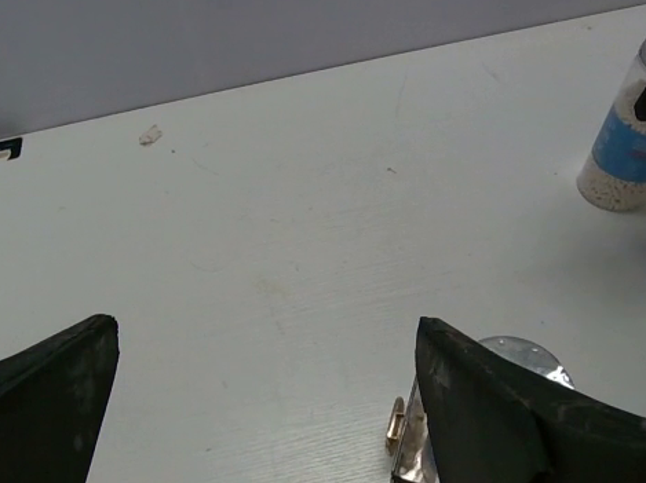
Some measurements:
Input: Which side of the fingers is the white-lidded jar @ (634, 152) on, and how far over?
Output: 275 mm to the right
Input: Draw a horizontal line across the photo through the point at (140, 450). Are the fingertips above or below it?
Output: above
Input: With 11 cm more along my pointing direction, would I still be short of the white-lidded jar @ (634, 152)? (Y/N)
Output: Y
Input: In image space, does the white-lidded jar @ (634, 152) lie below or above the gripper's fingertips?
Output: above
